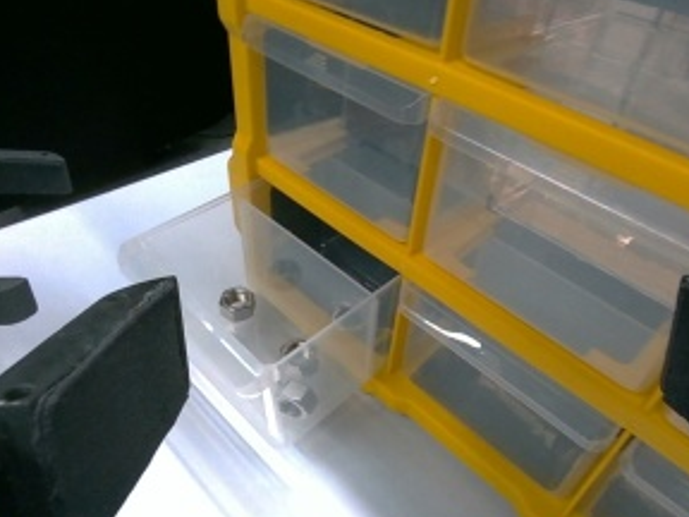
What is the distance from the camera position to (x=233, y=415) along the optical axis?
12.52 inches

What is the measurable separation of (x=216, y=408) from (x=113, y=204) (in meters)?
0.24

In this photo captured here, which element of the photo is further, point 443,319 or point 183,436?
point 183,436

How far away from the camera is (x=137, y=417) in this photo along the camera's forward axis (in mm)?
79

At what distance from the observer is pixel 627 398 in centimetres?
19.3

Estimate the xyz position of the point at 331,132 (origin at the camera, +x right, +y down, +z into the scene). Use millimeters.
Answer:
(-6, -64, 266)

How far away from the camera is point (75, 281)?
15.65 inches

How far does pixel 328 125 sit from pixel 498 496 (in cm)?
22.3

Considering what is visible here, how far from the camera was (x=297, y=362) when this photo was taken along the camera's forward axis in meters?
0.23

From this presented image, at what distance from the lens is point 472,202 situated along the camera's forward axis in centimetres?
21.7

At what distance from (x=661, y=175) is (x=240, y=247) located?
9.76 inches

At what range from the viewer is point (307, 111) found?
273 mm

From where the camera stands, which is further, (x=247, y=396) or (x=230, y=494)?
(x=230, y=494)

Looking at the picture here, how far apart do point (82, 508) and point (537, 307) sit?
7.34 inches

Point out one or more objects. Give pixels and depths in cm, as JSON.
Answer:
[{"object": "drawer", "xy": [293, 300], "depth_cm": 33.3}]

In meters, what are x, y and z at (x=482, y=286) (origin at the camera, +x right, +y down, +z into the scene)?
(0.062, 0.012, 0.231)

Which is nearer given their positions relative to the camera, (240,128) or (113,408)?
(113,408)

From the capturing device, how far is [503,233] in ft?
0.69
